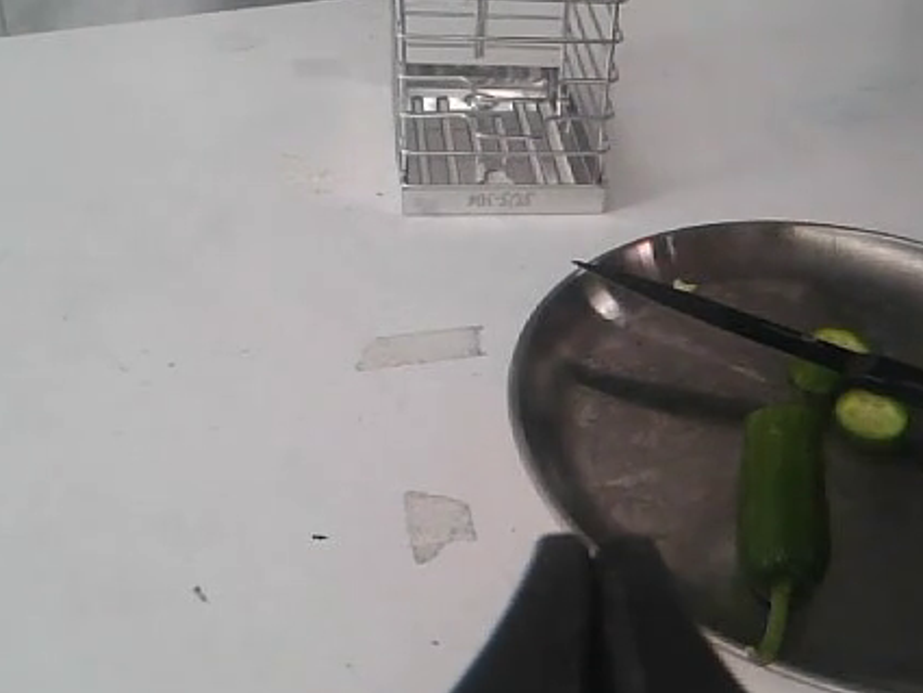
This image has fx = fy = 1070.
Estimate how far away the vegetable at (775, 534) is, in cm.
32.9
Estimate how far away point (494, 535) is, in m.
0.338
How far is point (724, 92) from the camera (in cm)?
66.3
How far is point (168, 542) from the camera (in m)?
0.326
